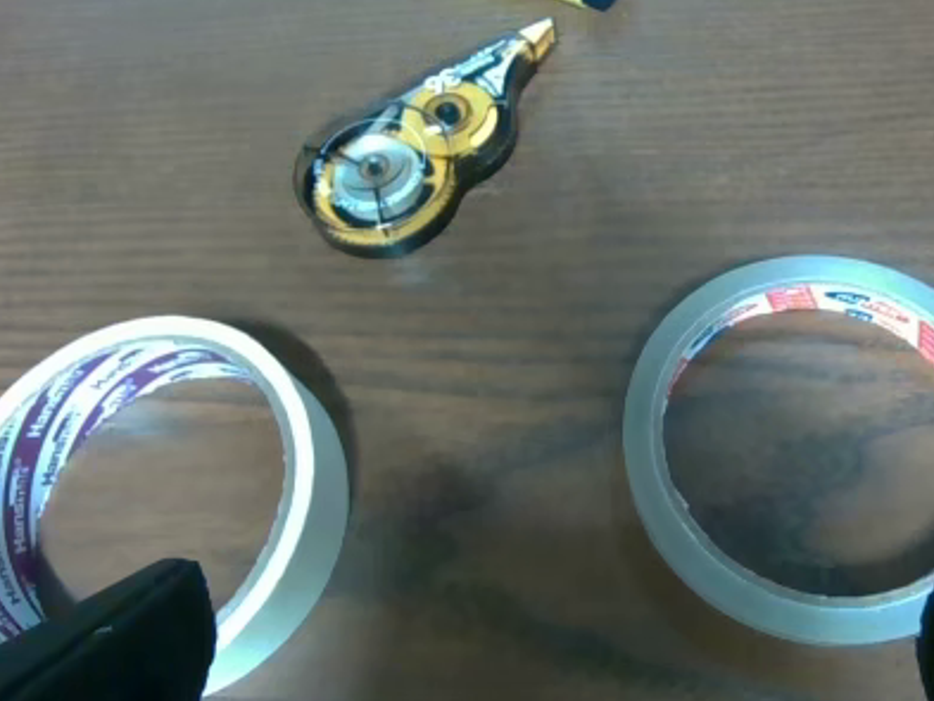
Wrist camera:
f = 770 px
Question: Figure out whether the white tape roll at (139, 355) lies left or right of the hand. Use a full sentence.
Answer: Relative to the end effector, the white tape roll at (139, 355) falls on the left.

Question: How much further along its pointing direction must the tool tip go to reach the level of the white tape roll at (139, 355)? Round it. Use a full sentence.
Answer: Along where the gripper points, the separation between its tips and the white tape roll at (139, 355) is 4 inches.

